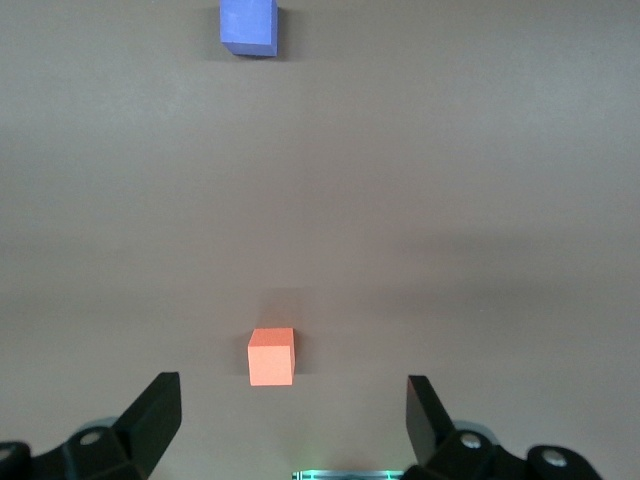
Does a 5 inches opening suffice to grasp the orange block at x=271, y=356 across its width? Format: JSON
Answer:
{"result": true}
What's the depth to the purple block at x=248, y=26 (inches)? Format: JSON
Answer:
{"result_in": 17.5}
What's the distance to the orange block at x=271, y=356 from the camera position (inches)? Format: JSON
Answer:
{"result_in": 21.6}
